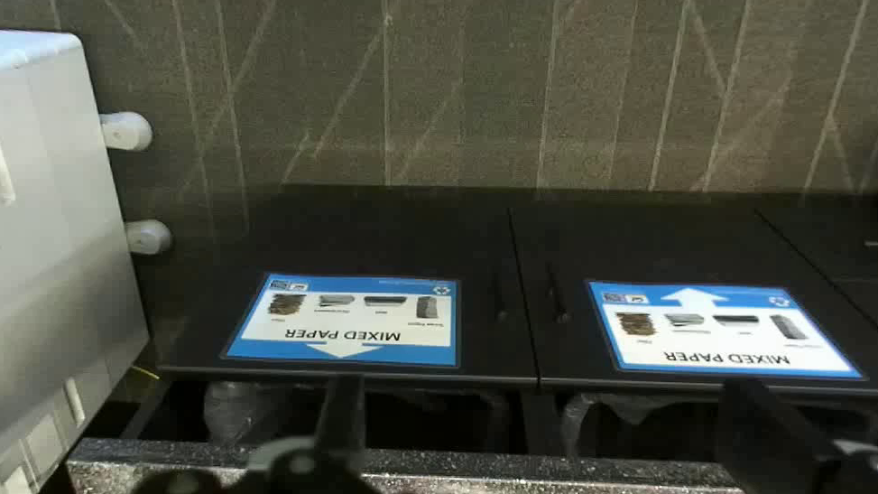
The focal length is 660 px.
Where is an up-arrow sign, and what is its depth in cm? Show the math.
Location: (693, 298)
Edges: (662, 297), (725, 297)
Size in the image = 725 - 662 = 63 px
Actual size ≈ 8.4 cm
Depth = focal length * actual size / size in the image = 660 * 8.4 / 63 = 88.0 cm
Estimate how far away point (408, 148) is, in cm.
130.7
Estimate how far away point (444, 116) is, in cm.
126.9
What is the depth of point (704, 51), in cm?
117.5
